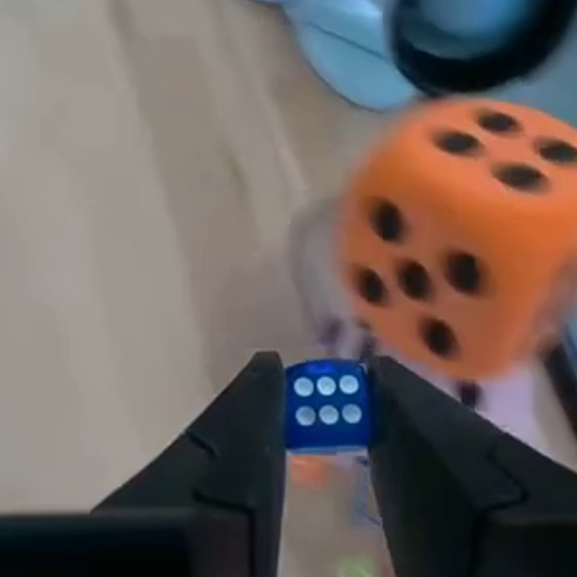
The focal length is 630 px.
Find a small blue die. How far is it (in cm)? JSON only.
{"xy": [327, 404], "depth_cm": 9.3}
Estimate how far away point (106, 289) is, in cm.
29.4
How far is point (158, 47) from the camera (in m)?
0.366
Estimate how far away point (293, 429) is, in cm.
9.2
